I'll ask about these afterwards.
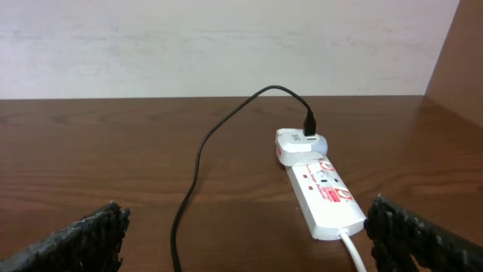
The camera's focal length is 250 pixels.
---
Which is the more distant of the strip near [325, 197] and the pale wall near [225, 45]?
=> The pale wall
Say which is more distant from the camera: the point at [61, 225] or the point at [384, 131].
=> The point at [384, 131]
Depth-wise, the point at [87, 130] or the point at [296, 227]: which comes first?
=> The point at [296, 227]
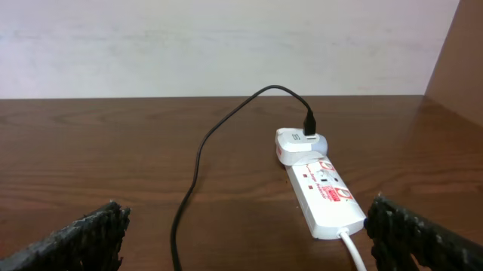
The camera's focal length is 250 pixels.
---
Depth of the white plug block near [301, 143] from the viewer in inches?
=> 13.4 inches
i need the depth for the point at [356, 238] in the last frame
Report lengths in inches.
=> 10.7 inches
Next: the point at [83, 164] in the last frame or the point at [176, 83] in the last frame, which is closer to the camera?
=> The point at [83, 164] in the last frame
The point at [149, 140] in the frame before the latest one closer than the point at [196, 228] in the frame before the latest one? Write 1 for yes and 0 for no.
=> 0
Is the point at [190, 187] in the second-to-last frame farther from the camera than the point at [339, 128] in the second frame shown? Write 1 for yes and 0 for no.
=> 0
